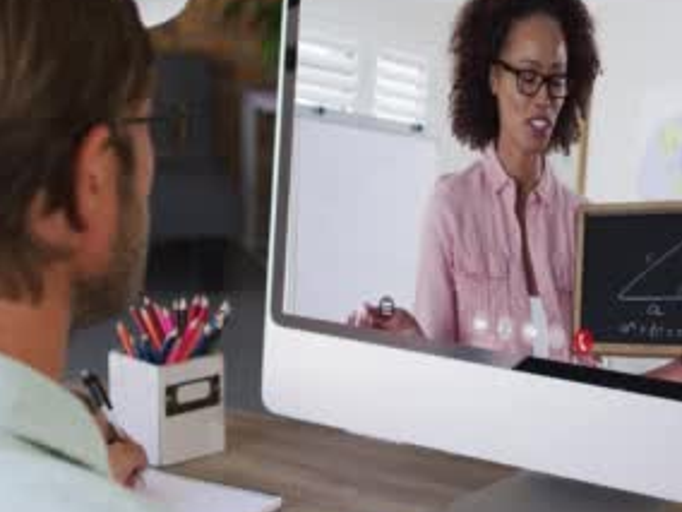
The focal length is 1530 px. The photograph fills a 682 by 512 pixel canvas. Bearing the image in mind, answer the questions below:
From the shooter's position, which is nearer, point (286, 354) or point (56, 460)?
point (56, 460)

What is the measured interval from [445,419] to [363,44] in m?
0.38

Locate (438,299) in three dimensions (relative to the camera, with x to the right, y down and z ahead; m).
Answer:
(0.10, 0.04, 1.50)

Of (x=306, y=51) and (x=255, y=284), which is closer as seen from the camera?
(x=306, y=51)

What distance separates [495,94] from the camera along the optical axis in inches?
56.8

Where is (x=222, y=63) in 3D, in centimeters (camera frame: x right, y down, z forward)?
(-51, -82, 655)

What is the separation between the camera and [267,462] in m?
1.68

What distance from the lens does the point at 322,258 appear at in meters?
1.58

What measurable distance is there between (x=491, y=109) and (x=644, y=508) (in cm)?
42

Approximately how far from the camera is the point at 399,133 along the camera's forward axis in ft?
4.94

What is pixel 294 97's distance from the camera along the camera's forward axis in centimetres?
161

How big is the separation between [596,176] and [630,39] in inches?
5.0

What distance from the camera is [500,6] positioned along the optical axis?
1439mm

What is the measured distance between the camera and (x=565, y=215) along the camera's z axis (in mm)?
1411

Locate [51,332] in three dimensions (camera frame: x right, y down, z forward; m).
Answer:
(-0.18, 0.05, 0.97)

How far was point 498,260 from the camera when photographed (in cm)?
146

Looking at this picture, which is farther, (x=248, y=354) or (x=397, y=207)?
(x=248, y=354)

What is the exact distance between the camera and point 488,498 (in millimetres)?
1531

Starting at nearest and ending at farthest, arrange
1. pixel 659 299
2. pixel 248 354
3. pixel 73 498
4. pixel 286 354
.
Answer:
pixel 73 498
pixel 659 299
pixel 286 354
pixel 248 354

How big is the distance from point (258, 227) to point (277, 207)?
507 centimetres

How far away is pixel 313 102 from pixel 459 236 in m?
0.23

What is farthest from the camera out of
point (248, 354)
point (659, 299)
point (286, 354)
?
point (248, 354)

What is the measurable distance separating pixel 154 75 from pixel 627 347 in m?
0.59
